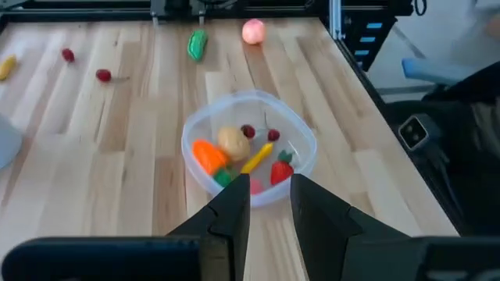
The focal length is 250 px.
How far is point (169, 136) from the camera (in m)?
0.405
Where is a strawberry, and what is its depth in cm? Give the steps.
Position in the image: (282, 170)
Opposite edges: (271, 168), (293, 168)
Size in the image = 293 - 271 = 22 px
Physical size: about 3.1 cm
Depth = focal length * physical size / size in the image = 250 * 3.1 / 22 = 35.2 cm
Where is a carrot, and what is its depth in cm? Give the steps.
Position in the image: (212, 159)
Opposite edges: (200, 163), (215, 147)
Size in the image = sqrt((215 - 200)^2 + (163 - 147)^2) = 22 px
Physical size: about 3.0 cm
Depth = focal length * physical size / size in the image = 250 * 3.0 / 22 = 34.1 cm
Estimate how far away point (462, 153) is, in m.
0.484
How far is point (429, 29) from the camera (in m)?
2.638
